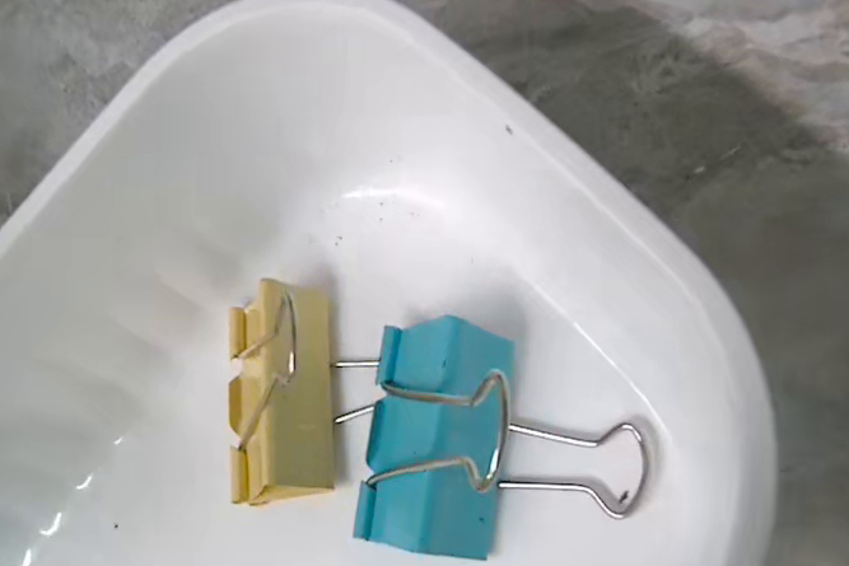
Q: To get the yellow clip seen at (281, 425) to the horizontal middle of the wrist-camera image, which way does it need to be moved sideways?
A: right
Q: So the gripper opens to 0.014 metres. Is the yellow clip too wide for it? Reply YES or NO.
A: YES.
